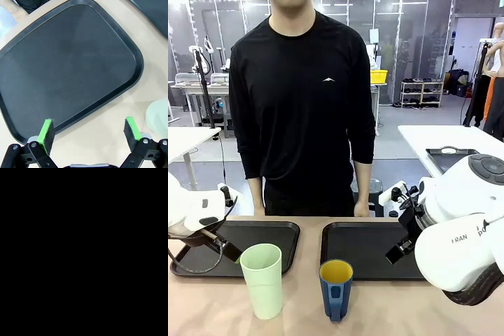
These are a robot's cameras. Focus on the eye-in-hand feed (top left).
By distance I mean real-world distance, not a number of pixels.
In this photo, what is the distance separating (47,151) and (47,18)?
30.8 centimetres

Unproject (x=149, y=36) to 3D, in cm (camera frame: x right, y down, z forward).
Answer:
(15.1, -11.2, 25.4)

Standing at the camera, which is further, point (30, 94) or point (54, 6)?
point (54, 6)

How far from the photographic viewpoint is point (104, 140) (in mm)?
238

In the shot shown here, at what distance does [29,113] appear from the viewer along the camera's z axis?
266 mm

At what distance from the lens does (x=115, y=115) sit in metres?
0.242

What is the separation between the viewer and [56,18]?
29.2cm

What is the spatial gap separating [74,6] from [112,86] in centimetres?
22.8

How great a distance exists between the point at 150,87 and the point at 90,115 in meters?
0.139

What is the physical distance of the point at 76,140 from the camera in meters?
0.246

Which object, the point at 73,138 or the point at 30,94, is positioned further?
the point at 30,94

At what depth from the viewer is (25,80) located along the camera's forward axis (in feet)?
0.915

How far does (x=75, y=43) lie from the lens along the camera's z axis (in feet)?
0.895

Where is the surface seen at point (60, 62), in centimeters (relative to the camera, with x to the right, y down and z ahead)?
(-5.1, -4.8, 27.1)

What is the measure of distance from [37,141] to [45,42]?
248 mm

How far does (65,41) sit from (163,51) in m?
0.225

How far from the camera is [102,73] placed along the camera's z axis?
0.255 metres

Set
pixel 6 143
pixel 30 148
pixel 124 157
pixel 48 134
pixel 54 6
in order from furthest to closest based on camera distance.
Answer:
pixel 54 6
pixel 6 143
pixel 124 157
pixel 48 134
pixel 30 148

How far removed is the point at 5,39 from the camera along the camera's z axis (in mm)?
314

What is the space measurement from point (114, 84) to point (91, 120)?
3.37 inches

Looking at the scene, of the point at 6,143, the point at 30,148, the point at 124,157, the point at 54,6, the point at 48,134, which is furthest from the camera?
the point at 54,6

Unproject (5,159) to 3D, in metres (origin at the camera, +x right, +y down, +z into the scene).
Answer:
(-0.058, 0.055, 0.069)
